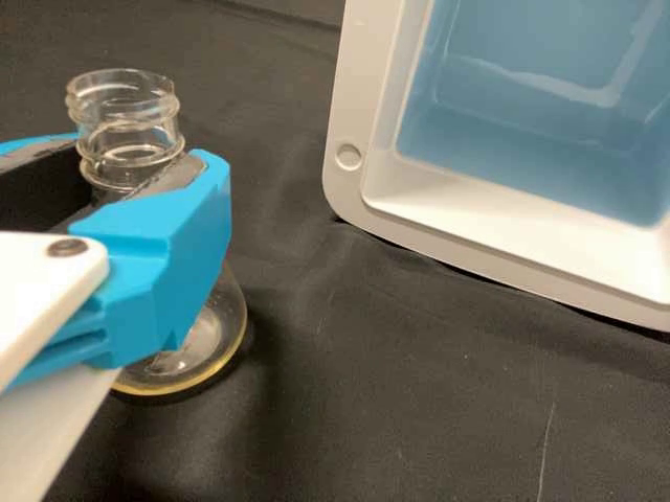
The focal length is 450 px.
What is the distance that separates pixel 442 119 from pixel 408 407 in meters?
0.294

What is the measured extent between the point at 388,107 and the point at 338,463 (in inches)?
8.32

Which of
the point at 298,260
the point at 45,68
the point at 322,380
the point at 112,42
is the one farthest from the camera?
the point at 112,42

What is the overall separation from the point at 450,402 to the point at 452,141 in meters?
0.243

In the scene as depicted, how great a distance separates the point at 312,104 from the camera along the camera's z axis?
0.486 metres

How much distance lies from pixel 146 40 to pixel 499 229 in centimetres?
48.6

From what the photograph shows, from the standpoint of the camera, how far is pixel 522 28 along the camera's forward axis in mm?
396

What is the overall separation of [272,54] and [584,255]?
44.3 cm

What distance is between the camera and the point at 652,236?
0.327 meters

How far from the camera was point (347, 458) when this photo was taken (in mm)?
209

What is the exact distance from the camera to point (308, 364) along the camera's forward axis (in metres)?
0.242

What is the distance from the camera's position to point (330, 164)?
0.303 metres

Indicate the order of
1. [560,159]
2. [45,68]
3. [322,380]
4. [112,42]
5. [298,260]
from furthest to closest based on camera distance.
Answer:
[112,42], [45,68], [560,159], [298,260], [322,380]

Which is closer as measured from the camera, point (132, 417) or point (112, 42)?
point (132, 417)

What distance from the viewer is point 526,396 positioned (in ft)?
0.808

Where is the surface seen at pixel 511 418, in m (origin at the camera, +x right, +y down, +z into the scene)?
(0.092, 0.086, 0.235)

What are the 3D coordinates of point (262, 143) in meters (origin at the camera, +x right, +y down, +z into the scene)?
(-0.061, -0.097, 0.410)

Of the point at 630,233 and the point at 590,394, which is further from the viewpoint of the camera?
the point at 630,233

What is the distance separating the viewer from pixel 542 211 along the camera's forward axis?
1.105ft

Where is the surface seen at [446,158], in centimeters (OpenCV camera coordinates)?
(9.6, -7.7, 37.7)

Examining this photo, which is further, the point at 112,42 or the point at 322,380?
the point at 112,42

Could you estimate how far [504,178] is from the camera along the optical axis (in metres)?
0.366

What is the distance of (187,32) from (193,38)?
0.018 m
